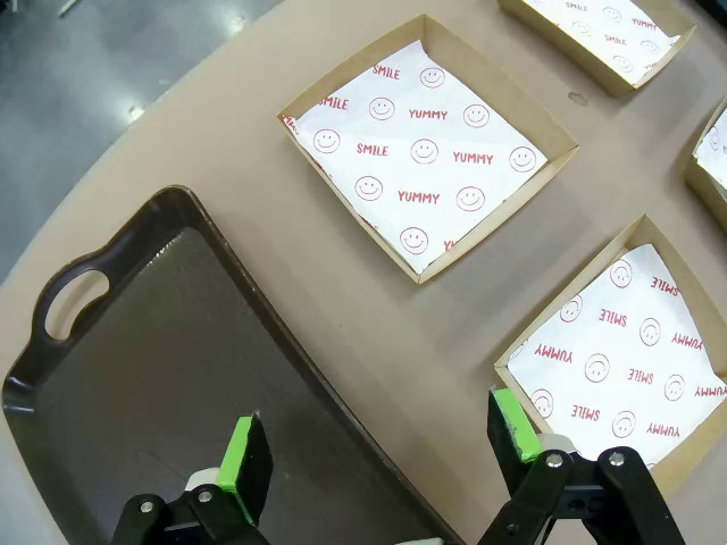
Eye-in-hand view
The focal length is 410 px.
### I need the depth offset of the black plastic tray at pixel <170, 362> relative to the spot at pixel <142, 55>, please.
-0.767 metres

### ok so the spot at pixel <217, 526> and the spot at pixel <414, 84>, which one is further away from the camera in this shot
The spot at pixel <414, 84>

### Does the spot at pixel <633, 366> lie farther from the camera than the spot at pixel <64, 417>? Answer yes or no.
No

